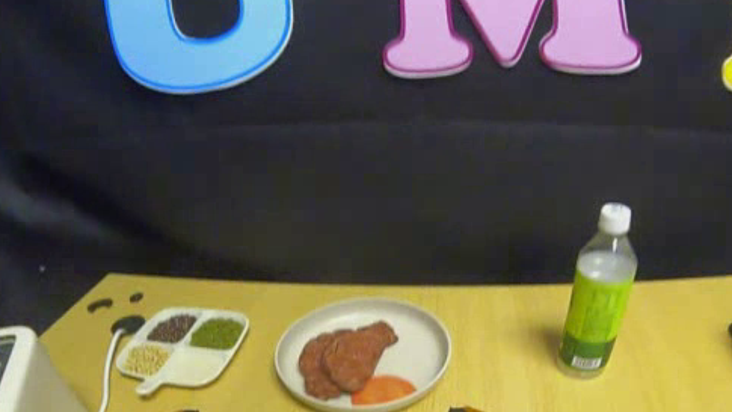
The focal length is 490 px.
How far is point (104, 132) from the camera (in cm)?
72.5
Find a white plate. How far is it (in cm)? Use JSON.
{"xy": [418, 355], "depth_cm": 54.5}
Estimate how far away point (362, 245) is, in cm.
72.9
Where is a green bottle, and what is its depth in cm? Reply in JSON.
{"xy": [607, 260], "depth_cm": 41.2}
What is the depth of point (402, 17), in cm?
56.8
